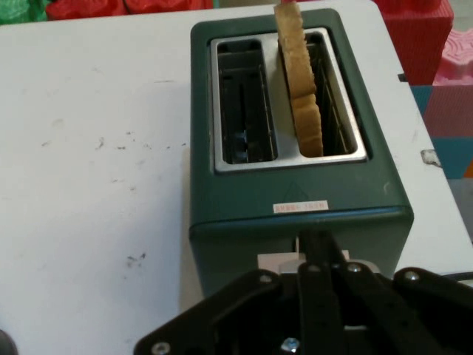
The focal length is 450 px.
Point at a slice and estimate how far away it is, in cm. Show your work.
Location: (299, 80)
Edge pixels: (287, 80), (313, 76)
Apparent size = √((313 − 287)² + (80 − 76)²) = 26 px
Physical size ≈ 1.5 cm
Depth = focal length × physical size / apparent size = 450 × 1.5 / 26 = 26.0 cm
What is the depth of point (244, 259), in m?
0.25
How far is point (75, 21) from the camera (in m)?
0.65
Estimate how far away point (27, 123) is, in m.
0.53
